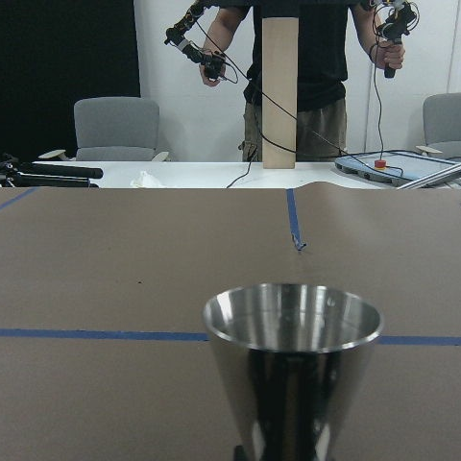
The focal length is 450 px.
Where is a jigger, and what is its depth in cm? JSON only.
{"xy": [310, 354], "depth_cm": 16.6}
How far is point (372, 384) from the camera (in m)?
0.27
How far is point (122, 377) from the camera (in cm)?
28.2
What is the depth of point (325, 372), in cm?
16.9
